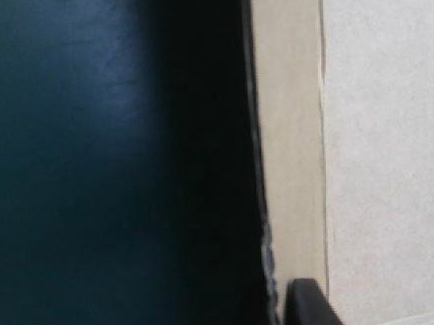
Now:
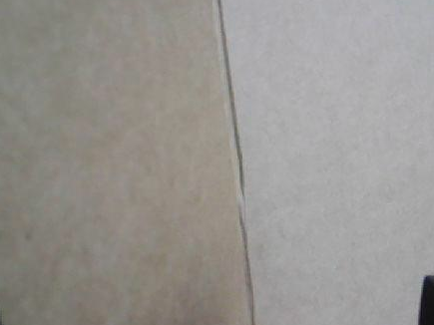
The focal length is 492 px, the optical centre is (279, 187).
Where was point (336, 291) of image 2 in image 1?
[411, 198]
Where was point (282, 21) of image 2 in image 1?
out of view
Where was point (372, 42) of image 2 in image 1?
out of view
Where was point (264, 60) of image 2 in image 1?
out of view
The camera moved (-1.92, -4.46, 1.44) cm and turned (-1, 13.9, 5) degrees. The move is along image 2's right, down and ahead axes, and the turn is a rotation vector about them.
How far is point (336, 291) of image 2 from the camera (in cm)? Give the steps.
In image 1: (411, 198)
Lens distortion: small
With the camera's turn undone = (411, 198) rotated by (1, -13.9, -5) degrees = (289, 183)
Disparity in y = 183 - 291 = -108 px
Pixels from centre = 183 - 187 = -4 px
Depth = (focal length · move down - pixels from centre · move ahead) / disparity = (492 · (-4.46) - (-4) · 1.44) / (-108) = (-2194.32 - (-5.76)) / (-108) = -2188.56 / (-108) = 20.3 cm
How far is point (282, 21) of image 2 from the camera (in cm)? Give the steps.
In image 1: out of view, so can't triangulate
Depth ≈ 16.1 cm
